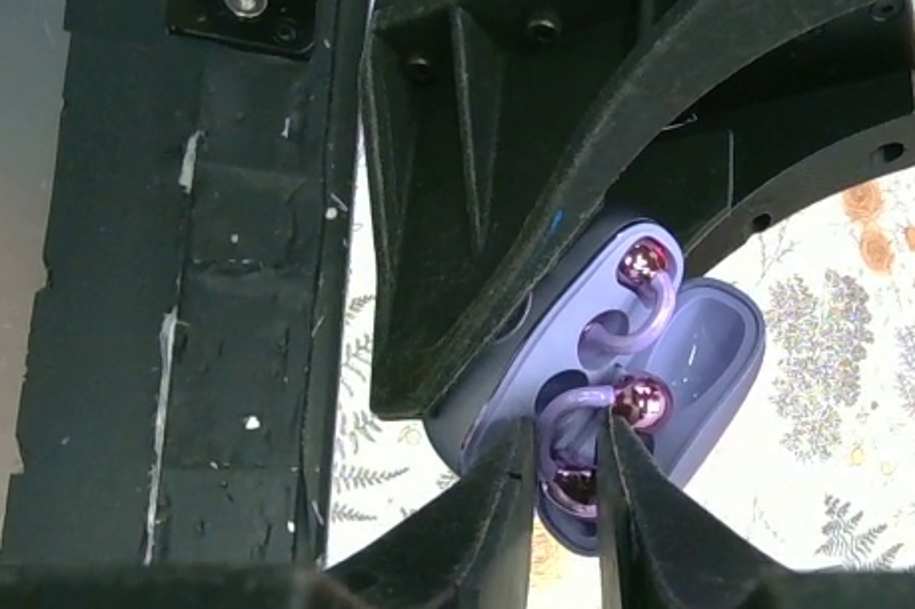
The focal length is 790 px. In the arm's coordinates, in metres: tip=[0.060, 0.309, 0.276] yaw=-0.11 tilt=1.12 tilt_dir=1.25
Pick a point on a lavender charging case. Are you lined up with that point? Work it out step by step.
Lavender charging case: pixel (712, 346)
Going straight down, the gripper lands at: (366, 471)
Gap right in the picture: about 0.030 m
Gap up in the picture: about 0.017 m
Picture right, in the arm's axes = (cos(yaw), sin(yaw)) = (cos(-0.11), sin(-0.11)) = (0.994, -0.110)
Picture up, in the arm's axes = (-sin(yaw), cos(yaw)) = (0.110, 0.994)
Move = gap right * picture right + gap up * picture up = 0.030 * (0.994, -0.110) + 0.017 * (0.110, 0.994) = (0.032, 0.014) m
Goal = tip + move = (0.060, 0.309) + (0.032, 0.014) = (0.092, 0.323) m
Length of the move = sqrt(0.032^2 + 0.014^2) = 0.035 m
Lined up (within 0.02 m)? 0.035 >= 0.02, so no
